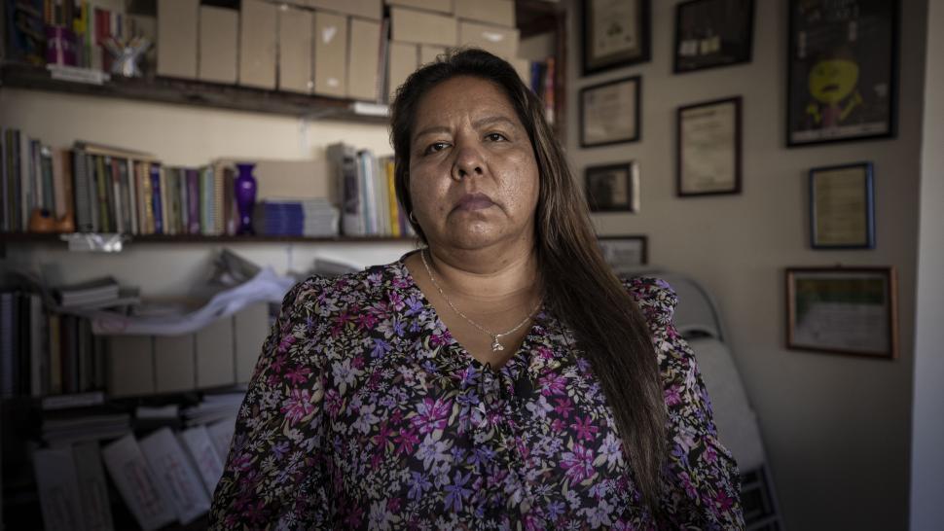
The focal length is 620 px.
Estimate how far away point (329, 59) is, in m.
2.26
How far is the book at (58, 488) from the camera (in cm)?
182.4
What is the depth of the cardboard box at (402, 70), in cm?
240.0
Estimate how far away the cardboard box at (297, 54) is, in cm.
219.5
